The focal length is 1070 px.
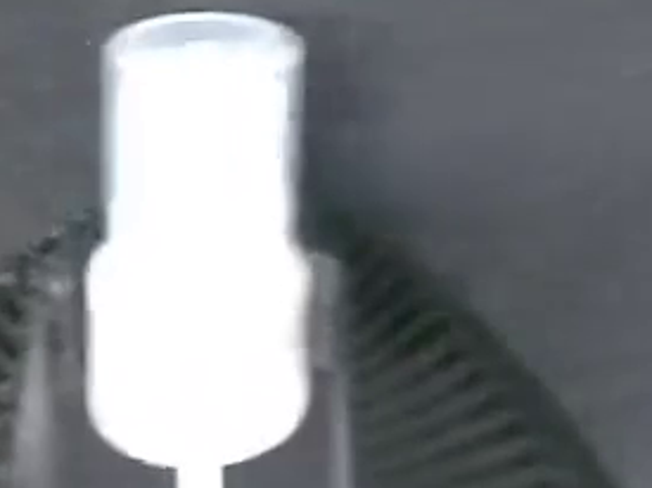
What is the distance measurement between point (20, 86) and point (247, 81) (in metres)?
0.024

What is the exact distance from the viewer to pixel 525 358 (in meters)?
0.130

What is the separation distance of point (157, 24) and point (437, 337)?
0.041 meters

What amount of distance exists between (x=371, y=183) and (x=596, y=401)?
0.138 feet

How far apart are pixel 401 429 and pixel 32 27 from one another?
0.168 ft

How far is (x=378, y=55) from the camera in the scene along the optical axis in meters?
0.106

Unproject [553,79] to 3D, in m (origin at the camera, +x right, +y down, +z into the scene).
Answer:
(0.023, -0.017, 0.109)

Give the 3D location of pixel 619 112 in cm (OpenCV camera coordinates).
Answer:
(3.0, -1.4, 11.2)

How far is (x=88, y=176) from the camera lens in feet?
0.366

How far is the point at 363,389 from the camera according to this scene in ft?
0.341

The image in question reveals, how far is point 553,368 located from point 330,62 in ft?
0.158

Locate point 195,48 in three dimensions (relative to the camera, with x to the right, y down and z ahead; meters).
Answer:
(-0.012, -0.018, 0.098)

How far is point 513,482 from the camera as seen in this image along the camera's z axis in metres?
0.096

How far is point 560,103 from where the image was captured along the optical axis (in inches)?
4.36

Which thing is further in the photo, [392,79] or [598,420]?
[598,420]

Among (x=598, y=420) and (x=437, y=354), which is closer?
(x=437, y=354)

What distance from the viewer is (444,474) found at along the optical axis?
0.097m

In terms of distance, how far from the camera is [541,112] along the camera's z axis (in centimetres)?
11.1

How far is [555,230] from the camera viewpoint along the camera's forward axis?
0.120 meters

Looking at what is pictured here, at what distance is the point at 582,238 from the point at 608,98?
1.7cm
